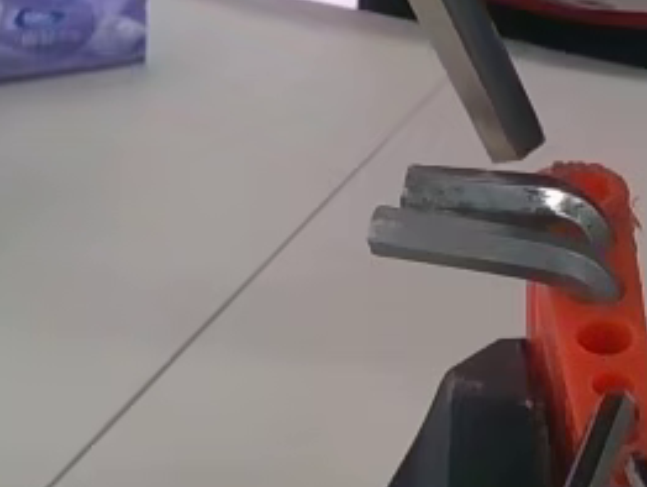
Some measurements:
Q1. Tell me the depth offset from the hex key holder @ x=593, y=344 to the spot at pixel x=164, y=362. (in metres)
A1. 0.232 meters

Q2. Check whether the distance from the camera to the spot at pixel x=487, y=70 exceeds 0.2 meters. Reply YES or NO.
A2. NO

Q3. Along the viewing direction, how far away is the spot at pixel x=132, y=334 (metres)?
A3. 0.326 meters

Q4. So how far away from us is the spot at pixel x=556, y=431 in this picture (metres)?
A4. 0.077 meters

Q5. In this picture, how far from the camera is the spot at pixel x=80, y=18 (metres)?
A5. 0.517 meters

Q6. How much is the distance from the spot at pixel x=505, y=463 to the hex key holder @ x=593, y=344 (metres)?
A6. 0.016 meters

